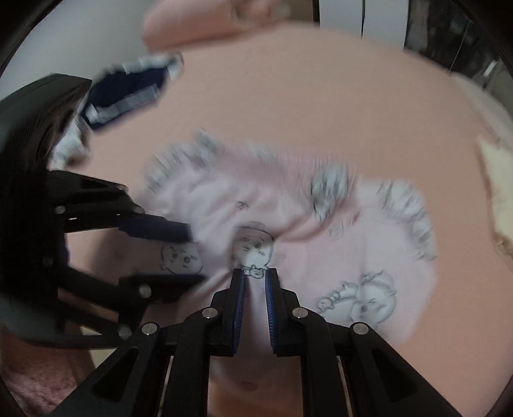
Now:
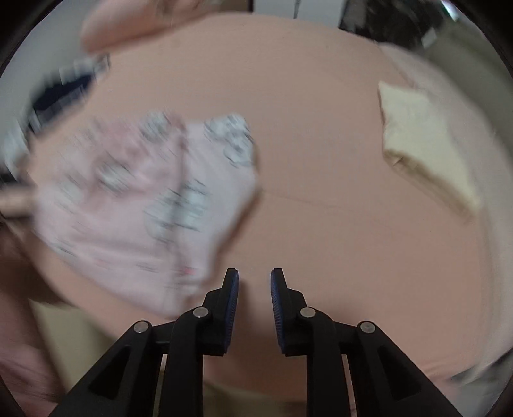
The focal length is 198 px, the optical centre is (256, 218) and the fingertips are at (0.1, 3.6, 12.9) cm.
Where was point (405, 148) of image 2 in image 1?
[509, 229]
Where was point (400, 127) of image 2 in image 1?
[508, 204]
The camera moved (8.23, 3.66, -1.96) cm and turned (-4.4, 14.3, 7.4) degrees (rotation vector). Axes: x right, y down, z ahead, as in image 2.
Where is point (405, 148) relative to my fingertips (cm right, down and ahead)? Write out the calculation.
Match in image 1: (509, 229)
Lens distortion: too large to triangulate
Depth by eye ≈ 18.5 cm
Right of the camera ≈ 18.8 cm
Down from the camera ≈ -8.9 cm
From the fingertips = (right, down, depth) - fingertips = (18.8, -8.9, 18.5) - (0.1, 3.6, 12.9) = (18.7, -12.5, 5.6) cm
Would the fingertips close on that exact spot? no
